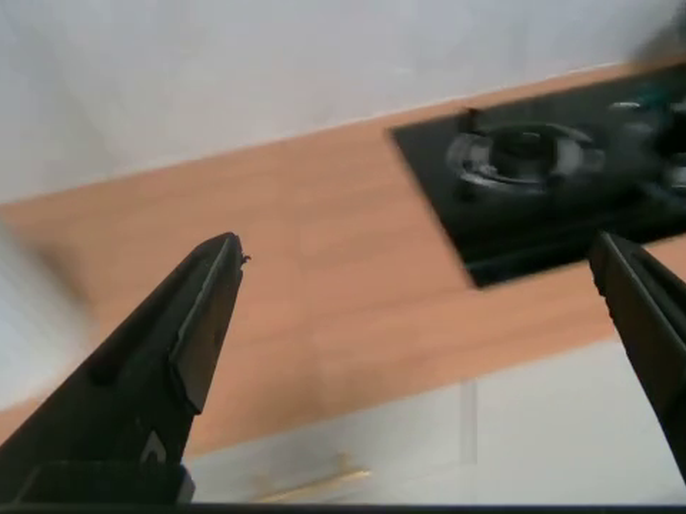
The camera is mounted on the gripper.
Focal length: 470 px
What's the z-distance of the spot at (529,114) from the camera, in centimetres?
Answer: roughly 76cm
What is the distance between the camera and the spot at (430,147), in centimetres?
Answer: roughly 72cm
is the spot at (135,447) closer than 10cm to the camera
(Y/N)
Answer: Y
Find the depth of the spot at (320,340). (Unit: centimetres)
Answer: roughly 51cm
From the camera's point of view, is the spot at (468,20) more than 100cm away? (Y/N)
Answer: N
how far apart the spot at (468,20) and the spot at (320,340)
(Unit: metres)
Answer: roughly 0.64m
